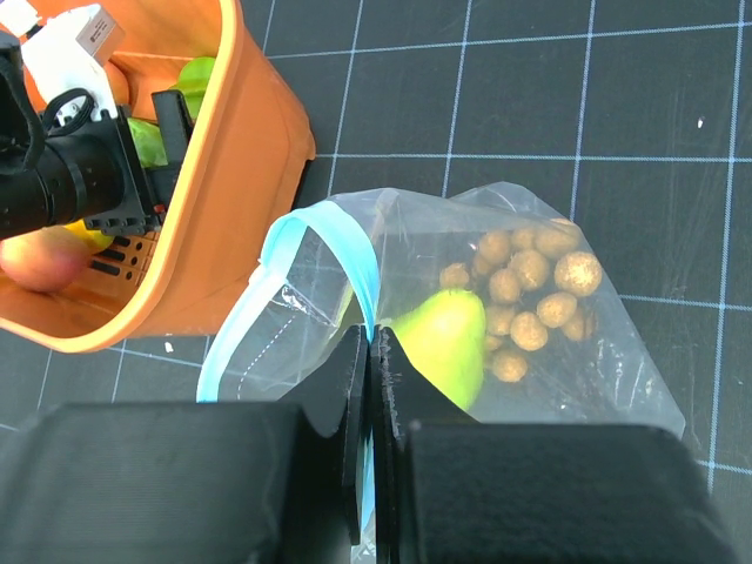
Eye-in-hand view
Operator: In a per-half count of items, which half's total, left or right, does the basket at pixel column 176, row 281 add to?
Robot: left
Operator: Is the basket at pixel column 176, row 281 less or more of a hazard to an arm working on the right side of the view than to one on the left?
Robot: less
